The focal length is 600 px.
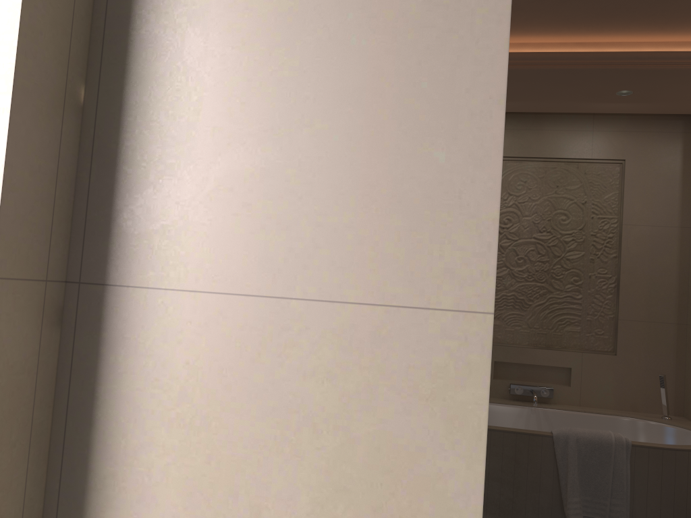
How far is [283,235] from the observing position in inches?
25.3

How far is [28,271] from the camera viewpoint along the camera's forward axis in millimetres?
626

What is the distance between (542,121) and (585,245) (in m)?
0.91

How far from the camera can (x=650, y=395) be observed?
155 inches

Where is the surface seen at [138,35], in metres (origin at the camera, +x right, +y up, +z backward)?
(-0.24, 0.26, -0.69)

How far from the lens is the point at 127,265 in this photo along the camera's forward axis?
2.21 feet

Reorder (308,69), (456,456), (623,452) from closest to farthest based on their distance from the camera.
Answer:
(456,456) → (308,69) → (623,452)

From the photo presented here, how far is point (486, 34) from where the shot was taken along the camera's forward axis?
618mm

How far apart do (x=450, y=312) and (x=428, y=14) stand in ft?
1.03

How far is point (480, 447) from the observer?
59cm

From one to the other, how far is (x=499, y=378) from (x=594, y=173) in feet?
5.12

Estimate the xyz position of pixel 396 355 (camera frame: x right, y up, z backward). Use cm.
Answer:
(5, -10, -61)

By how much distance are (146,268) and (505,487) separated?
9.35ft

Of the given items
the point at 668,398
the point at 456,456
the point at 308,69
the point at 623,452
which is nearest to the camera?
the point at 456,456

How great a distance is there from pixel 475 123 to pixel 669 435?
3700mm

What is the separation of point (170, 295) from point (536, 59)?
3129 millimetres

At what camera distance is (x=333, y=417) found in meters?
0.62

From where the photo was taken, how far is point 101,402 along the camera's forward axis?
67 cm

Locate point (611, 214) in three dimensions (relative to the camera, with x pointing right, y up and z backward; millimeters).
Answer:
(1817, 306, -4084)

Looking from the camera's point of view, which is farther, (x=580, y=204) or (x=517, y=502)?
(x=580, y=204)

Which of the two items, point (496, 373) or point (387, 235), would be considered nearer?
point (387, 235)

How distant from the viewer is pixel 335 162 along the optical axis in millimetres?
639

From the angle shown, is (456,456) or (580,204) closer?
(456,456)
